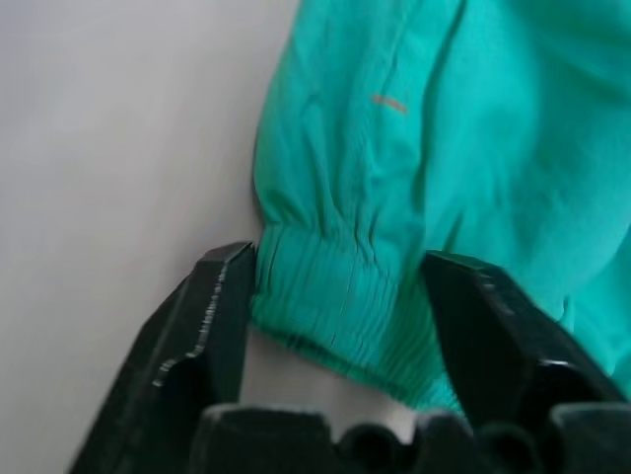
Seen from the camera, the spot at column 449, row 56 lies at a depth of 101 mm.
Along the camera's viewing axis, the waistband seen at column 335, row 295 is 93 mm out.
The image puts the spot at column 243, row 180 at a depth of 106 mm.
The depth of the spot at column 566, row 63 is 106 mm.
The scene depth at the spot at column 380, row 159 is 95 mm.
The spot at column 331, row 105 is at a depth of 96 mm.
The image puts the spot at column 549, row 150 at a depth of 105 mm.
